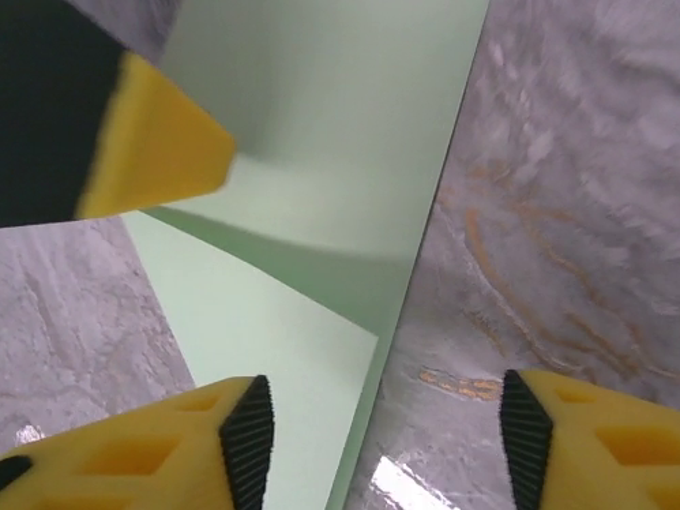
what in-plane offset gets the end effector aligned with the mint-green paper sheet @ (x=329, y=53) in the wrist cam view
Reply in plain English. In the wrist camera view, aligning the jaws with the mint-green paper sheet @ (x=329, y=53) takes a move of 1.8 centimetres left and 3.9 centimetres up.
How far ahead of the fingertips, along the approach axis, is the mint-green paper sheet @ (x=329, y=53)? Reply in plain English. The approach depth from the fingertips to the mint-green paper sheet @ (x=329, y=53) is about 11.4 centimetres.
